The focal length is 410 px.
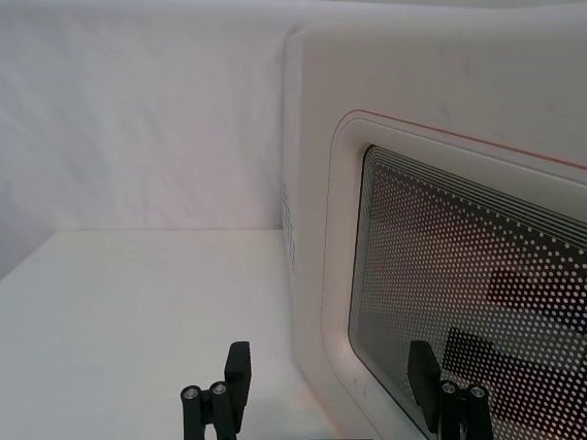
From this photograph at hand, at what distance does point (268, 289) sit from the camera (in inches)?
17.18

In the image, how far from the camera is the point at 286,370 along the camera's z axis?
1.071 ft

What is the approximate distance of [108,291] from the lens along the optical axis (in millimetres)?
427

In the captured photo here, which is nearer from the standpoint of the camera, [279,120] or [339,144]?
[339,144]

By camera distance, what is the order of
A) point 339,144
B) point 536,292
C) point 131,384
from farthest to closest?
point 131,384
point 339,144
point 536,292

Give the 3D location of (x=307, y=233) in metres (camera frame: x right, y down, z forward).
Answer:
(0.009, 0.009, 0.263)

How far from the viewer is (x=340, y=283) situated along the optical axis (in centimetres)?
25.4

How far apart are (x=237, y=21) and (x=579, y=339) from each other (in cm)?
46.5

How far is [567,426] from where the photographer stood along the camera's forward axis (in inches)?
5.09

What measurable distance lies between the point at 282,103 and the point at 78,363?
35.6 centimetres

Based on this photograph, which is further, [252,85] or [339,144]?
[252,85]

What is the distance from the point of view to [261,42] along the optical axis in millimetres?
483

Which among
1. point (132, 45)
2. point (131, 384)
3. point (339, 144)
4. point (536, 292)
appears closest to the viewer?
point (536, 292)

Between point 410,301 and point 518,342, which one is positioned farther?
point 410,301

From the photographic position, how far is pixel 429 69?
150 millimetres

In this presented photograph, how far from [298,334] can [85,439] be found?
15.4 cm

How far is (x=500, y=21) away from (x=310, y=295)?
197 millimetres

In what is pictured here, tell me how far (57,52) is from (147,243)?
0.802 ft

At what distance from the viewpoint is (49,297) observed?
415mm

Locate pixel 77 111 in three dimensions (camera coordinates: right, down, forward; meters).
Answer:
(-0.260, -0.131, 0.498)

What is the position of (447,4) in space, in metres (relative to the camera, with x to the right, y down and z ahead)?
(0.222, -0.311, 0.575)

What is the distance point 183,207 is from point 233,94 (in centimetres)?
16.7

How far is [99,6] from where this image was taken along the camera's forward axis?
17.90 inches
